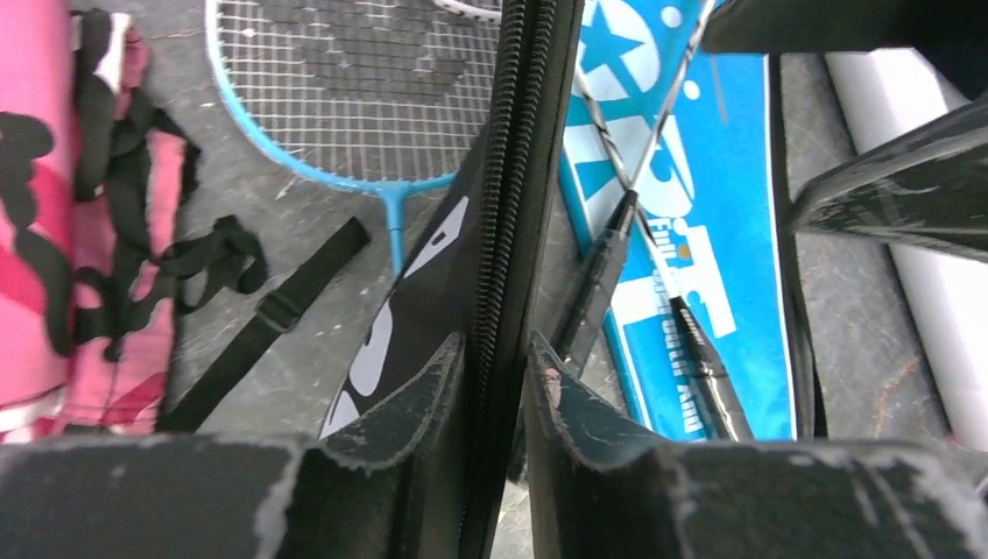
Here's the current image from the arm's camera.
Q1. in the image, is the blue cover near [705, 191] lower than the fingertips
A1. No.

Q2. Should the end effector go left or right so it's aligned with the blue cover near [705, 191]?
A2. right

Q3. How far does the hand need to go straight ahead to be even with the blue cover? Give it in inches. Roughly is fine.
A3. Something like 8 inches.

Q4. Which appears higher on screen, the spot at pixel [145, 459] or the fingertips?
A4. The fingertips are higher in the shot.

